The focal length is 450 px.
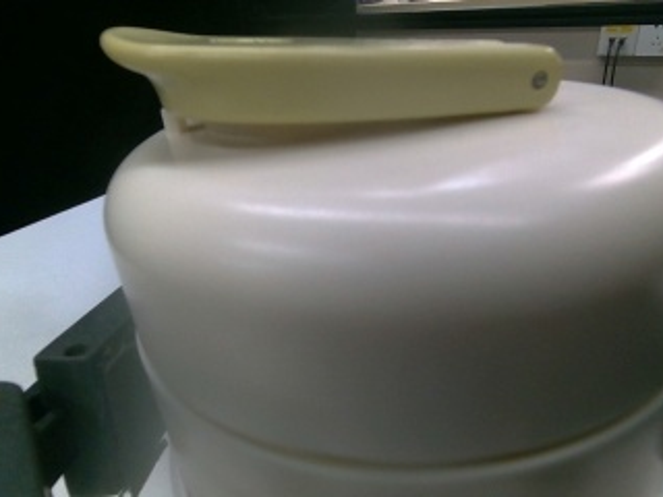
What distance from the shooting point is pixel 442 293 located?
42 millimetres

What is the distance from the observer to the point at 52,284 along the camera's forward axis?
0.308 metres

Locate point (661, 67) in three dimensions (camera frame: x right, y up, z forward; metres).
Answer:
(0.815, 0.447, 1.054)

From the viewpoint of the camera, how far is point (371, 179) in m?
0.050

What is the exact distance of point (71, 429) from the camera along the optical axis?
66mm

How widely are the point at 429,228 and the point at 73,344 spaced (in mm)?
54

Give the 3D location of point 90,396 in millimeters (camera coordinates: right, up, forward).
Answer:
(-33, -21, 64)

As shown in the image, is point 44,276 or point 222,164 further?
point 44,276

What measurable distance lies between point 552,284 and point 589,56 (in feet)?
4.361

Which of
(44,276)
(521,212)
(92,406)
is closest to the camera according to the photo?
(521,212)

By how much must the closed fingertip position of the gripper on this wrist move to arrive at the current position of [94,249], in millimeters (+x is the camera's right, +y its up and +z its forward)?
(-191, 6, 232)

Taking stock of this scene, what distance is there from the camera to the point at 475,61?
58 millimetres

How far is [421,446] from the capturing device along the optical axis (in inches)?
1.92

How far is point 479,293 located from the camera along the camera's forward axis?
42mm

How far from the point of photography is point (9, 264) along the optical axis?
340 mm

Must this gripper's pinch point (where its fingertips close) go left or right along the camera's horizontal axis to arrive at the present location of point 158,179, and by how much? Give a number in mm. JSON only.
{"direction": "left", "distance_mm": 37}

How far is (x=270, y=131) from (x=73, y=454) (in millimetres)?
55

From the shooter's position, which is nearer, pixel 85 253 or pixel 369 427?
pixel 369 427

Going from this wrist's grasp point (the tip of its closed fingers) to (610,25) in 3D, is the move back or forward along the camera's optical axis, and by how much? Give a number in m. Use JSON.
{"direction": "forward", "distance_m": 0.907}

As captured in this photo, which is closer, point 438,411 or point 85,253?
point 438,411

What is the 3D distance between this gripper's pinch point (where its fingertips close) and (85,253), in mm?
301

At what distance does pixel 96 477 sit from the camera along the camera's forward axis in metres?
0.070

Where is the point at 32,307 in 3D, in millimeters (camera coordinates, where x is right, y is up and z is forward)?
(-184, -36, 287)

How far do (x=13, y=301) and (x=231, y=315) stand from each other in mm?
314

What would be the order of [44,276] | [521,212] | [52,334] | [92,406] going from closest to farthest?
[521,212] < [92,406] < [52,334] < [44,276]

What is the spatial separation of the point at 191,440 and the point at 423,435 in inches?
1.29
